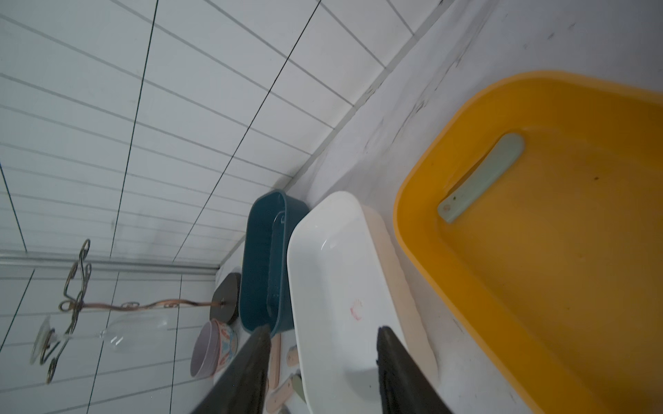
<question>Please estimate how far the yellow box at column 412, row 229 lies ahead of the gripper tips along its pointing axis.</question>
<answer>13.5cm in the pointing direction.</answer>
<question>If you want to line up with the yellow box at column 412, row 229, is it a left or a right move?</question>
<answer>Hmm, right.</answer>
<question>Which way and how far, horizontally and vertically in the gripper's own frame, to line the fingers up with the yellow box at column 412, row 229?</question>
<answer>Shift 8.7cm right and 3.3cm down.</answer>
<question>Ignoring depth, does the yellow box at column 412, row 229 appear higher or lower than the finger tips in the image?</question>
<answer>In the image, the yellow box at column 412, row 229 appears higher than the finger tips.</answer>
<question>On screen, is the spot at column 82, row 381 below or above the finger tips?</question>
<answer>In the picture, the spot at column 82, row 381 is below the finger tips.</answer>
